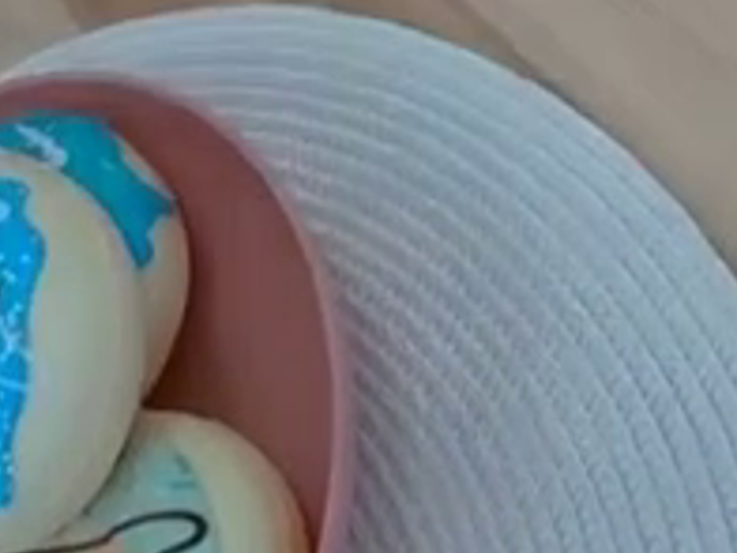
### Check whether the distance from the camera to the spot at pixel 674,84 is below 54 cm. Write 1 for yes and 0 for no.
1

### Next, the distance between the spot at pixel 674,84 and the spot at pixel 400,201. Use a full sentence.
The spot at pixel 400,201 lies at a distance from the spot at pixel 674,84 of about 6.6 cm.

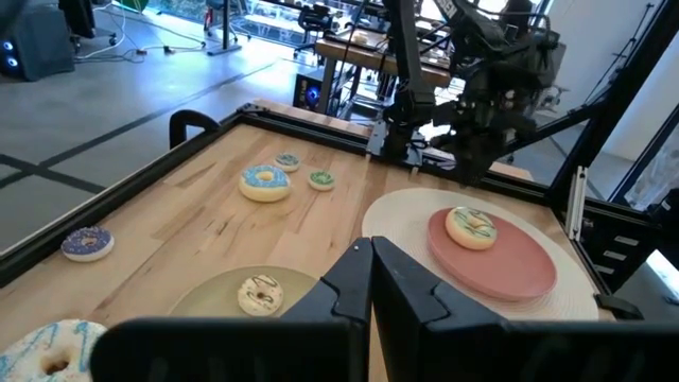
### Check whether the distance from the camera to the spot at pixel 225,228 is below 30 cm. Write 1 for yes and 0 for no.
0

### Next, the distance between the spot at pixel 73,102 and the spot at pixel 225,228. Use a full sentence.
The spot at pixel 225,228 lies at a distance from the spot at pixel 73,102 of about 287.8 cm.

